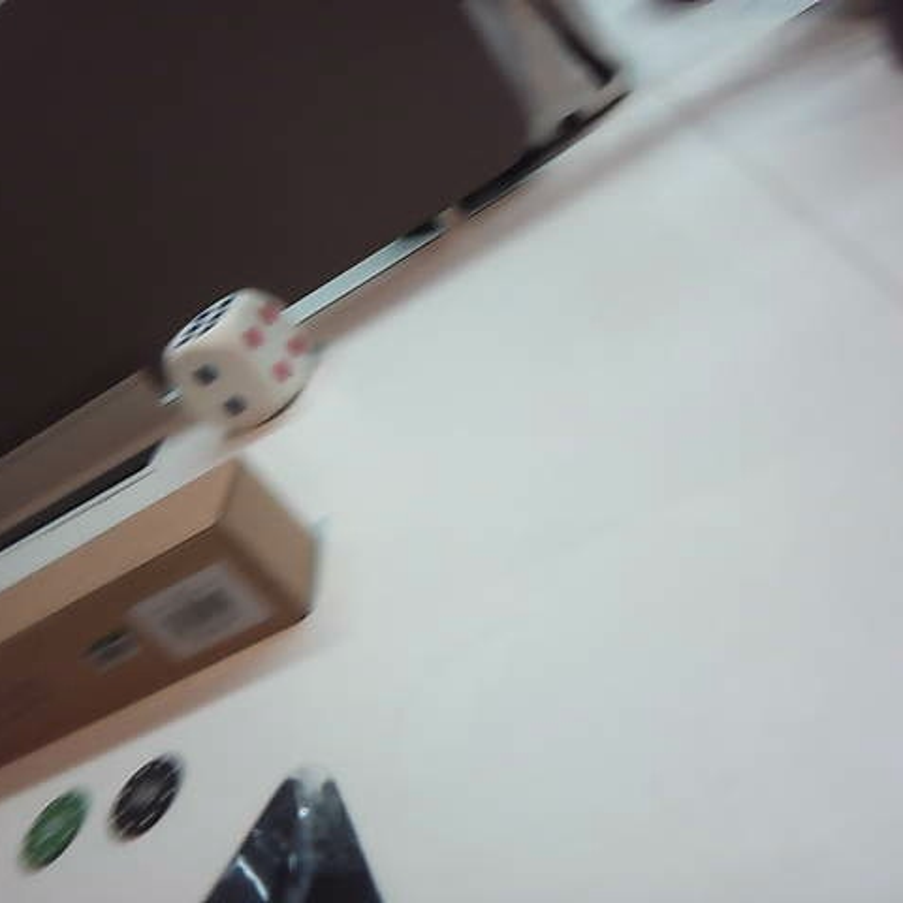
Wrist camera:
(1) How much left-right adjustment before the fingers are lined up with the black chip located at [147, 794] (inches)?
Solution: 4.0 inches left, more or less.
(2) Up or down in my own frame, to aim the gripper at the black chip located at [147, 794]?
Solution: The gripper should go down.
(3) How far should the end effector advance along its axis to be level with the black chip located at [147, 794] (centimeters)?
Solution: Around 17.7 centimeters to go.
